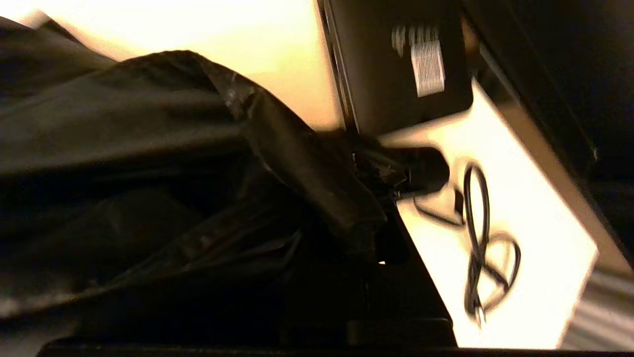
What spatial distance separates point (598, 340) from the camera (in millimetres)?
526

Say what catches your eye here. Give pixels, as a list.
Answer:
- thin looped black cable (478, 247)
